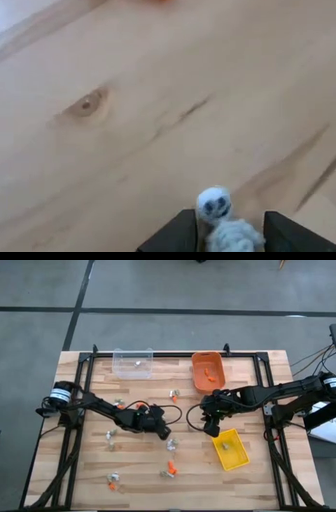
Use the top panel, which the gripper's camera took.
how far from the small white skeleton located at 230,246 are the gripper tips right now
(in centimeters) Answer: approximately 1.0 centimeters
